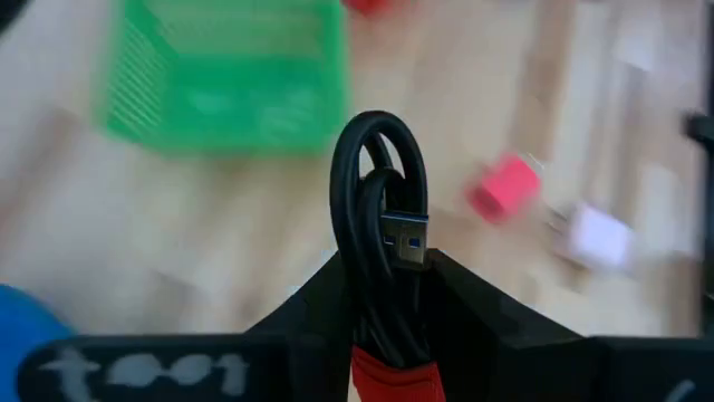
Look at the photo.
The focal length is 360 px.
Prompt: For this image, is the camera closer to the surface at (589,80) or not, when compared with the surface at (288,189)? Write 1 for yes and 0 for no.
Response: 0

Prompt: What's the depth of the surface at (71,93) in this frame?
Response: About 28.5 cm.

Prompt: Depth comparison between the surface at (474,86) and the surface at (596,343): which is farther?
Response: The surface at (474,86) is more distant.

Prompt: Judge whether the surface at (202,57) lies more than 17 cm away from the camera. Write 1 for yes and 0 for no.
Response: 1

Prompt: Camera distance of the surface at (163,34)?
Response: 26.9 cm from the camera.

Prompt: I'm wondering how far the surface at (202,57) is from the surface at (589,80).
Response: It's about 35.5 cm.

